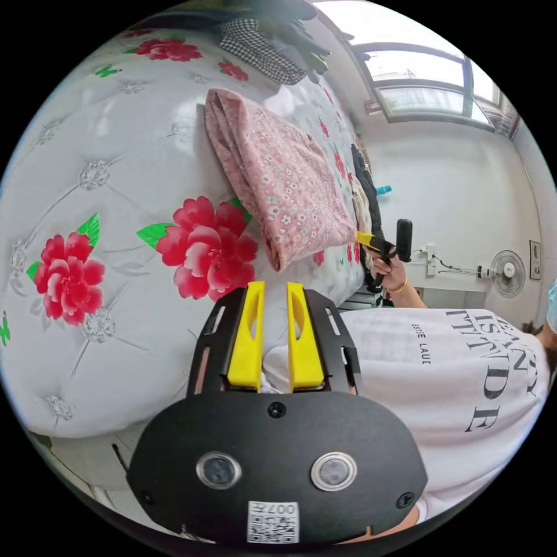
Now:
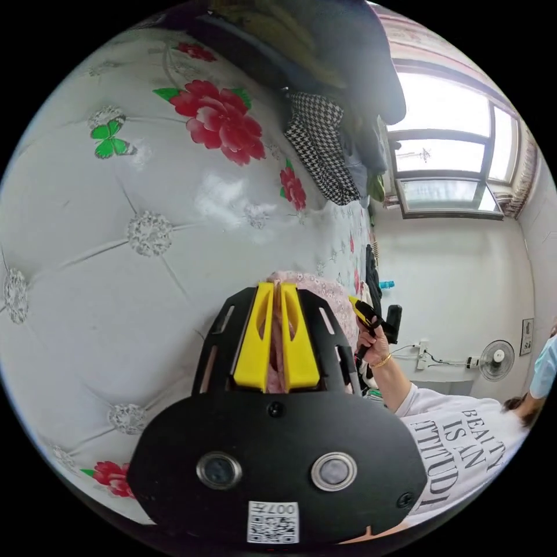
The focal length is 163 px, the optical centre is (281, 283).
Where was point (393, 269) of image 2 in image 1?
[387, 174]
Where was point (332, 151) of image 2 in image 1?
[263, 45]
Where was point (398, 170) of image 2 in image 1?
[374, 79]
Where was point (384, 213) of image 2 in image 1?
[369, 120]
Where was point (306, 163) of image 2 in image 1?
[244, 58]
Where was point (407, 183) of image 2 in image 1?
[385, 90]
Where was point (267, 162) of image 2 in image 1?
[205, 59]
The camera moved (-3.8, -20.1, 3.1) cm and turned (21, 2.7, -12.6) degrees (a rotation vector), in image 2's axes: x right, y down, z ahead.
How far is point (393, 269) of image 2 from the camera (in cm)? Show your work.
In image 1: (387, 174)
Lens distortion: too large to triangulate
Depth ~ 167.8 cm
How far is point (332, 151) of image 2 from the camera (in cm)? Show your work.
In image 1: (263, 45)
Lens distortion: too large to triangulate
Depth ~ 24.5 cm
